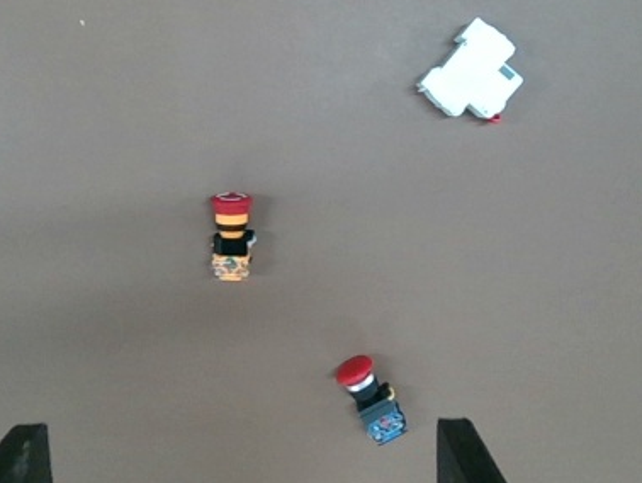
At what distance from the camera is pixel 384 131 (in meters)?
0.60

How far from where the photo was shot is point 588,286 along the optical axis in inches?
25.05

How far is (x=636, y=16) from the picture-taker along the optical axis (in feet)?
1.92

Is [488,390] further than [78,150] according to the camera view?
Yes

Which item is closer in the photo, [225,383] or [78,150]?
[78,150]

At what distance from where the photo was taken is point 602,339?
2.122 ft

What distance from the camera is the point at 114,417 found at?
659 mm

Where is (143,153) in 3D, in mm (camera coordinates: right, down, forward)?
(-167, -82, 607)

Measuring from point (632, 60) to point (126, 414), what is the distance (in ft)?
1.92

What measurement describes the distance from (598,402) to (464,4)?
40.0 cm

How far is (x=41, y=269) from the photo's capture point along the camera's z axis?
62.8 cm

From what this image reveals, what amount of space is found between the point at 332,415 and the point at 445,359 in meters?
0.12

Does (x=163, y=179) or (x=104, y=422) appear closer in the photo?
(x=163, y=179)

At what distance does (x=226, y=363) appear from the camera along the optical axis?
649mm

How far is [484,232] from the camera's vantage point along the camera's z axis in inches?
24.59

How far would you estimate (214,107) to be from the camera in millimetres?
599

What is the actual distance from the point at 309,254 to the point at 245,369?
5.19 inches

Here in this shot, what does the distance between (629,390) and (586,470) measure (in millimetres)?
90

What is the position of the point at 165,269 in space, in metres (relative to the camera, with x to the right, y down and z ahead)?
(-0.150, 0.027, 0.629)

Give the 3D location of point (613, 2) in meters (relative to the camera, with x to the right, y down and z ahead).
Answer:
(0.261, -0.213, 0.583)

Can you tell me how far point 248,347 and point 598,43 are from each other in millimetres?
430
